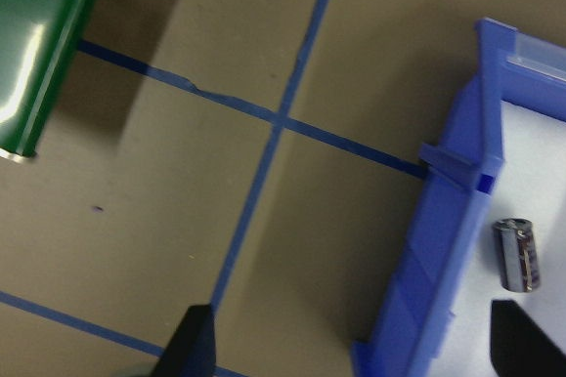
The capacitor is positioned to the gripper's right.
Looking down the gripper's axis, the fingertips are behind the capacitor by 8.2 in.
